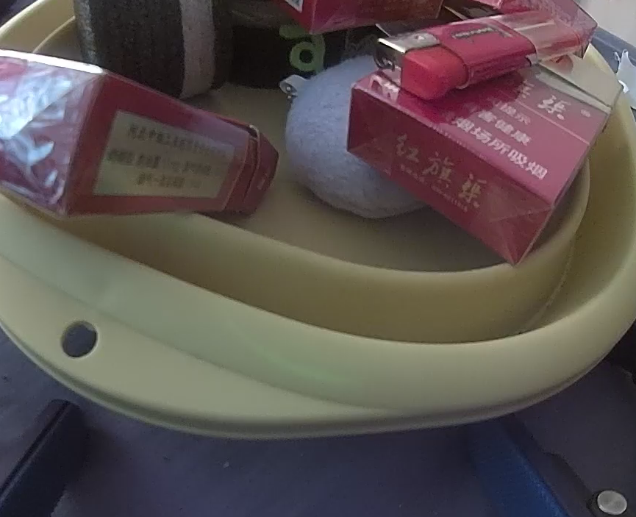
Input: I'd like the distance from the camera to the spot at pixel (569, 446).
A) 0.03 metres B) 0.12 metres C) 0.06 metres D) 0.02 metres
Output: B
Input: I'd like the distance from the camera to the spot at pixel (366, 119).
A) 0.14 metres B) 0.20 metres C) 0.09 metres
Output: C
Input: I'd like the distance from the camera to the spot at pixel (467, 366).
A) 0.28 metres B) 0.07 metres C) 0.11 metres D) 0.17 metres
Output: B
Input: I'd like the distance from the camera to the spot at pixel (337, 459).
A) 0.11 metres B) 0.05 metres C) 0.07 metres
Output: A
